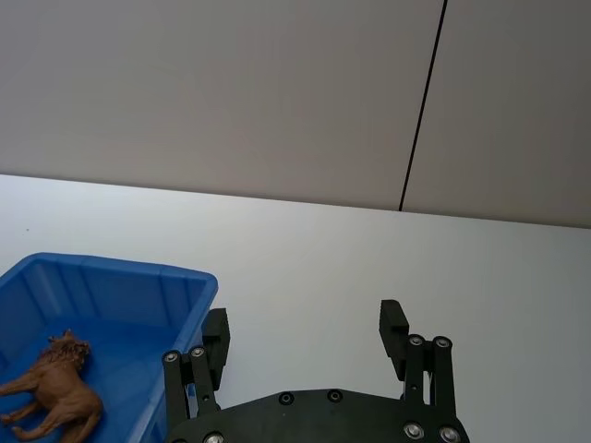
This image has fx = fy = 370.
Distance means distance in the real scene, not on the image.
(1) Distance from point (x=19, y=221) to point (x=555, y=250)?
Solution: 73 centimeters
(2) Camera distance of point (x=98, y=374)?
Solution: 31 centimeters
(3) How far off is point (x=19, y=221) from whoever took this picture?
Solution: 49 centimeters
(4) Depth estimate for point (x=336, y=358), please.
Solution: 34 centimeters
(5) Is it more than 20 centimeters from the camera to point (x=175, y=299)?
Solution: Yes
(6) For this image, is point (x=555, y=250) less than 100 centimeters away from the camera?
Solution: Yes
